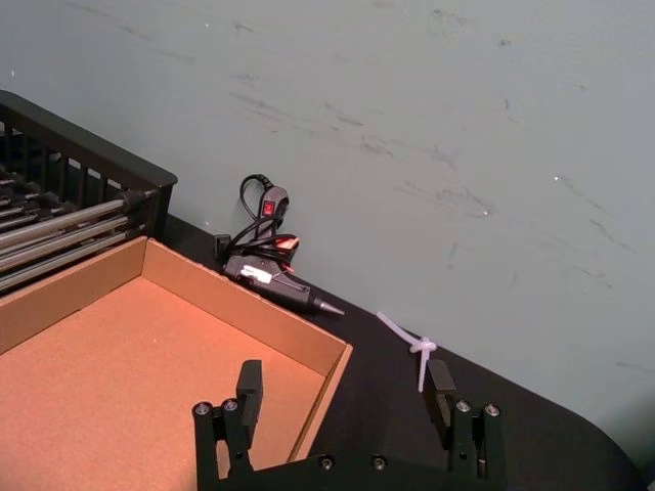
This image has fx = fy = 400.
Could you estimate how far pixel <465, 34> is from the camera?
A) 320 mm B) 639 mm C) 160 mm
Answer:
A
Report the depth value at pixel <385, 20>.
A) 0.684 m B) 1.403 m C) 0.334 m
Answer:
C
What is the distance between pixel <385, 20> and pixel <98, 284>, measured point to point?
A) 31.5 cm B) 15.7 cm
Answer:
A
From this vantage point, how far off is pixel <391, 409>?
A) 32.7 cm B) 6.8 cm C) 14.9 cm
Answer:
A
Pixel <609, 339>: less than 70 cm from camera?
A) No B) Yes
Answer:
B
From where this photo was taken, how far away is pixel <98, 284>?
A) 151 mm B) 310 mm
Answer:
B
